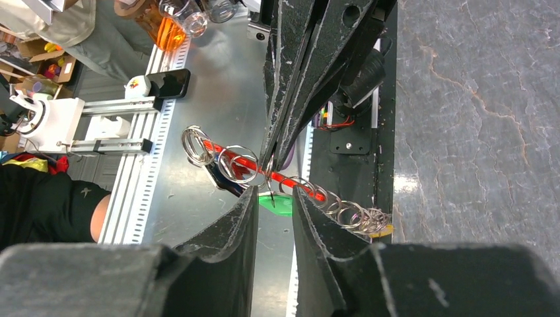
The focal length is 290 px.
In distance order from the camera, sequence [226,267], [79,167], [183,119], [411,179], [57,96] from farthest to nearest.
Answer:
[57,96]
[79,167]
[183,119]
[411,179]
[226,267]

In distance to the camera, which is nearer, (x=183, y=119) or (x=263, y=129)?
(x=263, y=129)

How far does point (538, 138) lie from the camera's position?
16.45 inches

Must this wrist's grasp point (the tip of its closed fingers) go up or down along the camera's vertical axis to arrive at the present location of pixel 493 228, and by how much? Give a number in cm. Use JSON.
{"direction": "down", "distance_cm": 8.3}

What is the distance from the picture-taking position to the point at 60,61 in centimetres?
227.2

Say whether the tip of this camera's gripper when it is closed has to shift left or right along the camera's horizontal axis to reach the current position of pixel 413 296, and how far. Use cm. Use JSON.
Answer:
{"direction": "right", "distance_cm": 1.7}

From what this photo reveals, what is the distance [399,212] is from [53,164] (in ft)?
7.662

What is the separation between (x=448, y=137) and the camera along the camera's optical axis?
0.461 metres

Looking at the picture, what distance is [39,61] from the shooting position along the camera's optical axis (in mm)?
2290

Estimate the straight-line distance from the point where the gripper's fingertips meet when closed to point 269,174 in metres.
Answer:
0.010

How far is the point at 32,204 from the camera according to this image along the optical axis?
2.511 feet

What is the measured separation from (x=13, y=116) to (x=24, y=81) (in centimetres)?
213.1

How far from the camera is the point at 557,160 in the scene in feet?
1.321

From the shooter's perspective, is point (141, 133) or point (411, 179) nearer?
point (411, 179)

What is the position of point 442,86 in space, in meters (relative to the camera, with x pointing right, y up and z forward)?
(0.283, 0.126, 0.487)

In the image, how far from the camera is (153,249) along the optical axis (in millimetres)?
37

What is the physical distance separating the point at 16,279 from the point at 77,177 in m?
2.374

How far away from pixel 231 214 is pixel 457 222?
1.419ft

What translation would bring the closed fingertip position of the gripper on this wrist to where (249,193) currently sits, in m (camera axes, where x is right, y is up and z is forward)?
(-0.011, 0.002, -0.018)

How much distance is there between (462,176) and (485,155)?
0.046 metres

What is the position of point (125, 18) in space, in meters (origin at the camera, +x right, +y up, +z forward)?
(-0.341, 0.313, 0.628)

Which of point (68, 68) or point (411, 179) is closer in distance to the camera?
point (411, 179)

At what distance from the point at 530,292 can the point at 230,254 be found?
0.058 m

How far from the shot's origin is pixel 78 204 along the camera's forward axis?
0.750m

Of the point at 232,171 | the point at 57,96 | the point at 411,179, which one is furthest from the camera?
the point at 57,96

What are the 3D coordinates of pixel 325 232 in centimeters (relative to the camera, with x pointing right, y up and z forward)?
(1.4, -2.2, 8.6)

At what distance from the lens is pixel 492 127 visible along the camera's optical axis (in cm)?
44.3
